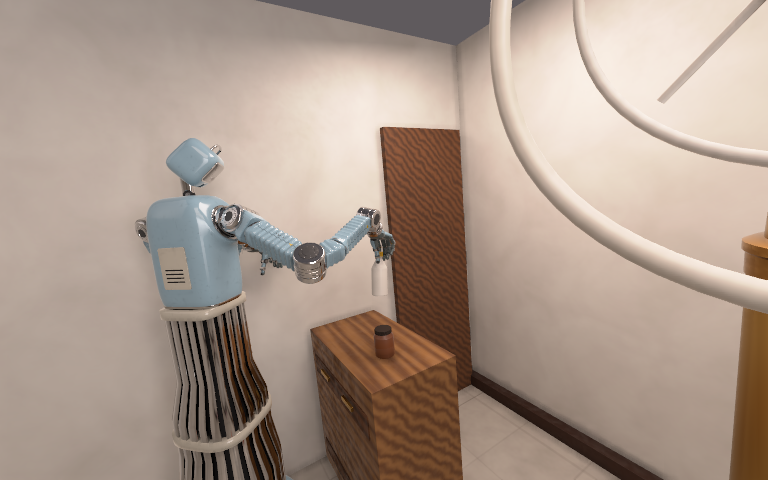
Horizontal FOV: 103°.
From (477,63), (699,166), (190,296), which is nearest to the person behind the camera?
(190,296)

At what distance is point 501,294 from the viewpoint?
6.636 feet

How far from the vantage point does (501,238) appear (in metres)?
1.956

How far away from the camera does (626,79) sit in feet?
4.238

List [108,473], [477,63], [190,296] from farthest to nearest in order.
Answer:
[477,63] > [108,473] > [190,296]

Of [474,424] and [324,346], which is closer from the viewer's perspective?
[324,346]

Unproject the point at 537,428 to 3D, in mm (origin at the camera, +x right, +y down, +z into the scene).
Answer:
(921, 1131, 1840)

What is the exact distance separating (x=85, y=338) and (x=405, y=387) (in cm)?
126.2

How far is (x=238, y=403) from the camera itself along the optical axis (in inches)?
41.64

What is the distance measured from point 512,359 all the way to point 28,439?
92.32 inches

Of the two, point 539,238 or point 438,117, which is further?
point 438,117

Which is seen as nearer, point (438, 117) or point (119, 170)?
point (119, 170)

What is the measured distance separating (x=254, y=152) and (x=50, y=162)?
2.305 ft

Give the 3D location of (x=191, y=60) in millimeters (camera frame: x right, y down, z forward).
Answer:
(-821, -766, 1308)

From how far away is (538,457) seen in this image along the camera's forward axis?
1.646m

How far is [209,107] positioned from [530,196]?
168.4cm

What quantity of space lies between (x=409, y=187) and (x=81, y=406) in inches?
70.80

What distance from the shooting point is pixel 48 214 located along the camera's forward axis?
112.4cm

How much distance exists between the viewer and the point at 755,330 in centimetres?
34.3

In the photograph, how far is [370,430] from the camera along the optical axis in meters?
1.131

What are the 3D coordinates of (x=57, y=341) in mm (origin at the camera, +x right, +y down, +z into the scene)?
(-1237, 384, 1162)

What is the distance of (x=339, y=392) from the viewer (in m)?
1.369

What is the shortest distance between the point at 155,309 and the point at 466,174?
190.5cm
